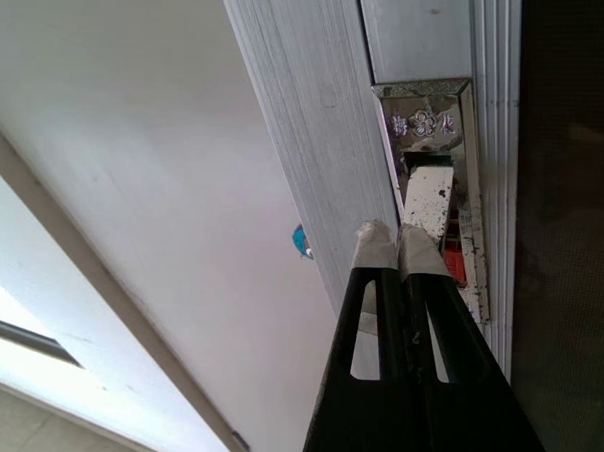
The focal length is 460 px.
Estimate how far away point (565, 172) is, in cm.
13.1
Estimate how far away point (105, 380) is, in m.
1.248
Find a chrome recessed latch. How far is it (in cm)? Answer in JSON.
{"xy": [432, 196], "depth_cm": 13.7}
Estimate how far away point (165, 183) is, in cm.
58.1
